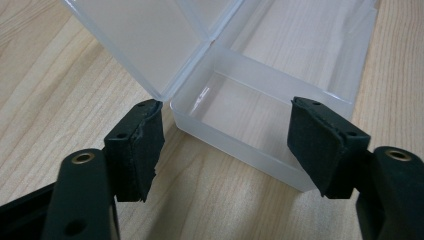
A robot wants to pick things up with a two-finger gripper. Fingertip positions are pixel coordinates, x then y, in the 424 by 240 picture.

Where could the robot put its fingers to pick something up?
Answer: [[228, 177], [250, 131]]

